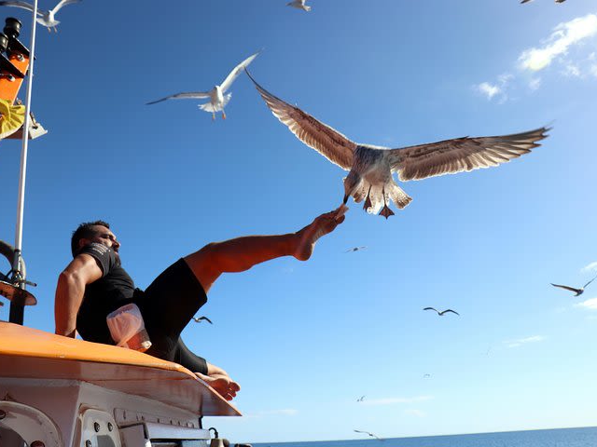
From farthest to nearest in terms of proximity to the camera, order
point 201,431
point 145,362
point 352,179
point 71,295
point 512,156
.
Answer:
point 512,156, point 352,179, point 201,431, point 71,295, point 145,362

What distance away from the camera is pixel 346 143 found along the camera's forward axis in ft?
30.1

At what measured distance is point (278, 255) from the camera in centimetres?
386

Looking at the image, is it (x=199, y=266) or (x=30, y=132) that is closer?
(x=199, y=266)

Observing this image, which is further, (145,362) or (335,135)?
(335,135)

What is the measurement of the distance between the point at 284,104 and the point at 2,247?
628 centimetres

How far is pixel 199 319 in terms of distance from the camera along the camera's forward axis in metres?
15.6

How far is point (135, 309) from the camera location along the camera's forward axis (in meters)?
3.36

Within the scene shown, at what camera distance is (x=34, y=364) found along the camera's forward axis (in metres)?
2.14

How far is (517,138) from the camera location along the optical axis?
27.7 feet

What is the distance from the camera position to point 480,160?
9168 mm

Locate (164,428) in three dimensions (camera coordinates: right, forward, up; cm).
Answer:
(-96, 375, -148)

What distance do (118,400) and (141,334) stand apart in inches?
16.3

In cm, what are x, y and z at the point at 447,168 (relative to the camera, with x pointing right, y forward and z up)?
(268, 930, 100)

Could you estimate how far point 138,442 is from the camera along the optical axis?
3.00 m

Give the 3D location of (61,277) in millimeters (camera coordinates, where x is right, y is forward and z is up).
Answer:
(-1607, 3546, -363)

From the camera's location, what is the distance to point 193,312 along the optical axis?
12.9 ft

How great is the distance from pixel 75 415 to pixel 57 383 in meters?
0.18

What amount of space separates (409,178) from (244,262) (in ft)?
19.7

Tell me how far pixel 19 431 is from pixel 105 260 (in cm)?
177

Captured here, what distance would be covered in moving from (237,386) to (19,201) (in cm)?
255

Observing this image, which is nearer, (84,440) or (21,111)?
(84,440)

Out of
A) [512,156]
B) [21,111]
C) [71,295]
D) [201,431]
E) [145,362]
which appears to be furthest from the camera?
[512,156]
